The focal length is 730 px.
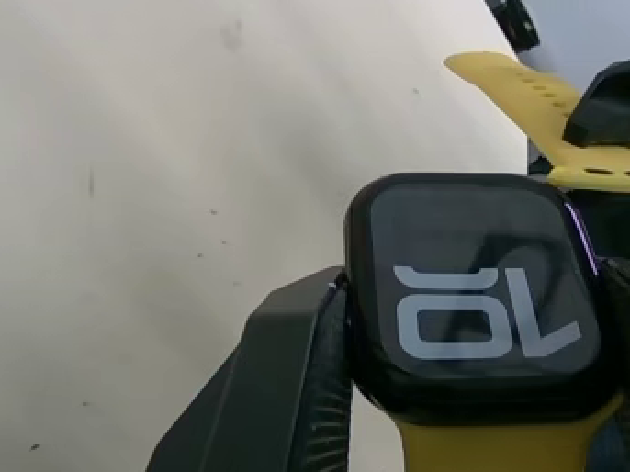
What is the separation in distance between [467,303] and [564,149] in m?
0.044

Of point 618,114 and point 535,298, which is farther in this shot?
point 618,114

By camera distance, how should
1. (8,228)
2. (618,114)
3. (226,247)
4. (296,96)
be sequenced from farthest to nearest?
(296,96), (226,247), (8,228), (618,114)

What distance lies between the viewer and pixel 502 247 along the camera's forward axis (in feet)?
0.321

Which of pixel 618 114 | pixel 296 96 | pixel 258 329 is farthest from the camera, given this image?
pixel 296 96

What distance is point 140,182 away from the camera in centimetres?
17.8

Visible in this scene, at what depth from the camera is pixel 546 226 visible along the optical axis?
3.95 inches

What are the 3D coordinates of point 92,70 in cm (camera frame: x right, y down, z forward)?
(-5.2, -3.9, 18.1)

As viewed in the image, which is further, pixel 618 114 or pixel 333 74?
pixel 333 74

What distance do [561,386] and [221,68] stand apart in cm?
16.9

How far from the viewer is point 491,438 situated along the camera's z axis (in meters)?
0.087

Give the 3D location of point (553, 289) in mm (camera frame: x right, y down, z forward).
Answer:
(31, 7, 92)

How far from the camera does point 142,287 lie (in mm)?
165

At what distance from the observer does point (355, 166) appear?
0.893 feet

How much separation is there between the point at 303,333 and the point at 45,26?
12.6cm

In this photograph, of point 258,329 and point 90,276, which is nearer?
point 258,329

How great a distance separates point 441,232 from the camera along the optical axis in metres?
0.100

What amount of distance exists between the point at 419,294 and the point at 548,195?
0.028 m

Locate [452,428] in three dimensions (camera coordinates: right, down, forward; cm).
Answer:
(1.7, 2.3, 8.7)

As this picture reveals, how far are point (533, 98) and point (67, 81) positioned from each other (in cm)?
10.4

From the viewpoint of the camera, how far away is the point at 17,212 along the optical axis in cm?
14.8

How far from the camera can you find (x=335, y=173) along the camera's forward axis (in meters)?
0.257
